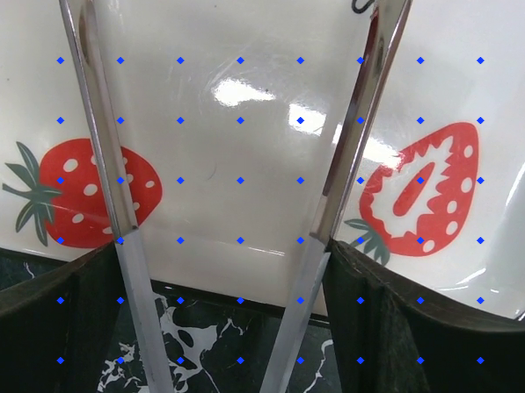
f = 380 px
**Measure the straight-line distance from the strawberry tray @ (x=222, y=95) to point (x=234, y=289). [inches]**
approximately 3.2 inches

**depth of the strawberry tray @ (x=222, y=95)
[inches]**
approximately 6.0 inches

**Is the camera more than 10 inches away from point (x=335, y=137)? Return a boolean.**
false

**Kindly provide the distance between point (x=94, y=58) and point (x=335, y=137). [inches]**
approximately 3.9 inches

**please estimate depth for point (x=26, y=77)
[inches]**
approximately 5.7 inches

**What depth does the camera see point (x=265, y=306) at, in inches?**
approximately 6.6 inches

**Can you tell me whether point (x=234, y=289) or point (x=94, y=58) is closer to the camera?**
point (x=94, y=58)

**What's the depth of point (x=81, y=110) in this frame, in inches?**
approximately 5.9 inches

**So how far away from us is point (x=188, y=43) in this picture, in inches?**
approximately 5.8 inches

